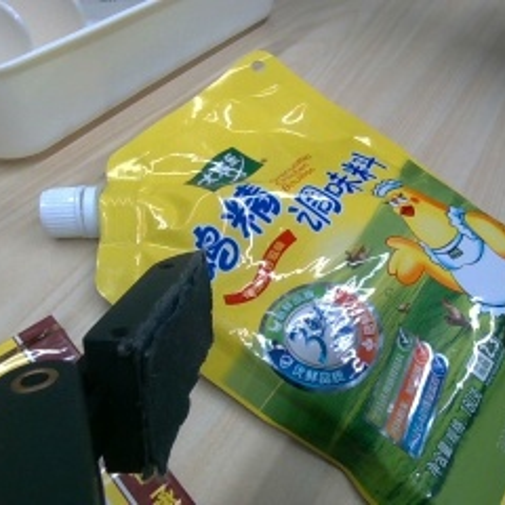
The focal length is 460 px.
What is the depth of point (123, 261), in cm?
17.4
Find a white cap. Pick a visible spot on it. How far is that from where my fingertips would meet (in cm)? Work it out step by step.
Where the fingertips would meet: pixel (358, 283), depth ≈ 11.4 cm
White cap: pixel (70, 213), depth ≈ 17.8 cm
Forward = object depth − fingertip depth = 17.8 − 11.4 = 6.4 cm
Right of the fingertips ≈ -10.7 cm
Down from the fingertips ≈ -2.3 cm
Distance = √(forward² + right² + down²) = √(6.4² + (-10.7)² + (-2.3)²) = 12.7 cm
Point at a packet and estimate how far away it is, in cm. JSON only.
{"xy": [360, 261], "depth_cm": 17.9}
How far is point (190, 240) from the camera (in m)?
0.18
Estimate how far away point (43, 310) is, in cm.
16.8
